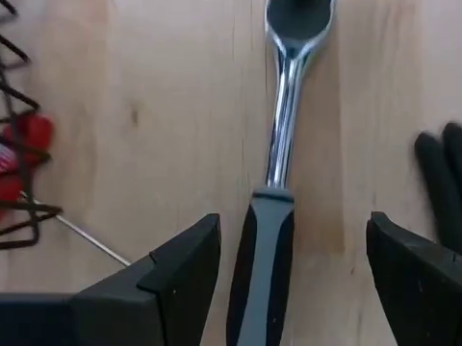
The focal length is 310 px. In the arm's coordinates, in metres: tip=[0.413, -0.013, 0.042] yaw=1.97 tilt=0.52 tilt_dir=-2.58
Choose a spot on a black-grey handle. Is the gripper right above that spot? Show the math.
Black-grey handle: pixel (260, 264)
Where the gripper would land: (296, 229)
Offset right in the image ≈ -0.015 m
Offset up in the image ≈ -0.015 m
Image right, in the arm's axes = (cos(yaw), sin(yaw)) = (cos(1.97), sin(1.97)) = (-0.389, 0.921)
Image up, in the arm's axes = (-sin(yaw), cos(yaw)) = (-0.921, -0.389)
Move = offset right × image right + offset up × image up = -0.015 × (-0.389, 0.921) + (-0.015) × (-0.921, -0.389) = (0.020, -0.008) m
Target = tip + move = (0.413, -0.013) + (0.020, -0.008) = (0.433, -0.021) m
Distance to move = √(0.020² + (-0.008)²) = 0.022 m
Lined up (within 0.02 m)? 0.022 ≥ 0.02, so no
